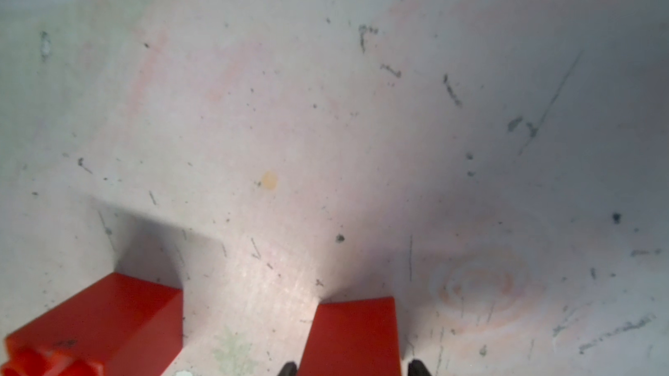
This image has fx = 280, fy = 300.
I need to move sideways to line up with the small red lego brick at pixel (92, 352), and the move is 0.08 m to the left.
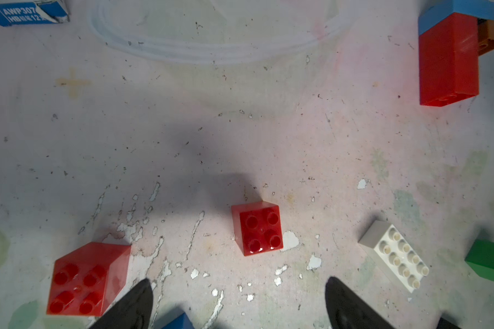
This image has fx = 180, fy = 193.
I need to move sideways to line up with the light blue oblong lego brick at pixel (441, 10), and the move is 0.21 m to the right.
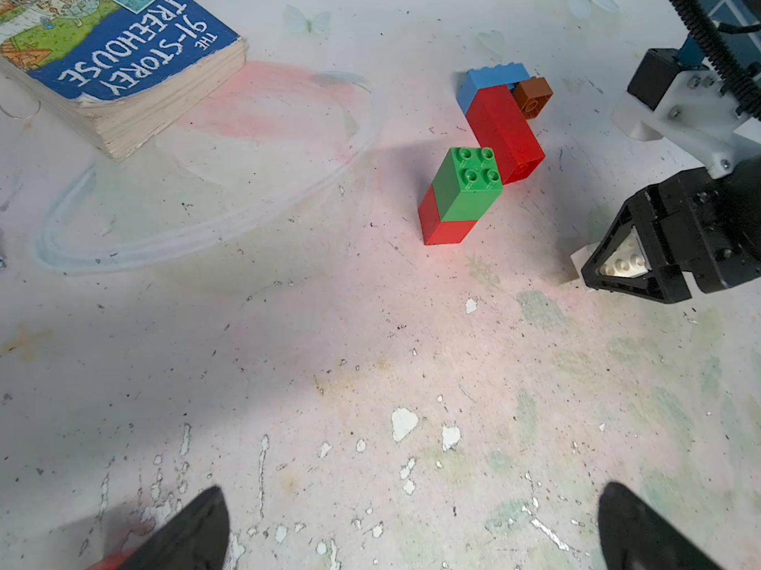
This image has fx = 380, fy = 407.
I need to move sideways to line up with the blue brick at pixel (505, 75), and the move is 0.09 m to the right.
